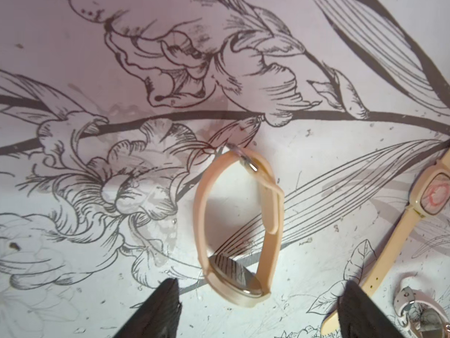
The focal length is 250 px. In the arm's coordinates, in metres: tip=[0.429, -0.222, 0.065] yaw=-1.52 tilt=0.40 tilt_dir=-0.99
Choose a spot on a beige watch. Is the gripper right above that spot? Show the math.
Beige watch: pixel (237, 227)
Going straight down, the gripper lands at: (231, 224)
Offset right in the picture ≈ 0.004 m
Offset up in the picture ≈ -0.003 m
Picture right, in the arm's axes = (cos(yaw), sin(yaw)) = (cos(-1.52), sin(-1.52)) = (0.051, -0.999)
Picture up, in the arm's axes = (-sin(yaw), cos(yaw)) = (0.999, 0.051)
Move = offset right × picture right + offset up × picture up = 0.004 × (0.051, -0.999) + (-0.003) × (0.999, 0.051) = (-0.003, -0.004) m
Target = tip + move = (0.429, -0.222) + (-0.003, -0.004) = (0.426, -0.226) m
Distance to move = √((-0.003)² + (-0.004)²) = 0.005 m
Lined up (within 0.02 m)? 0.005 < 0.02, so yes
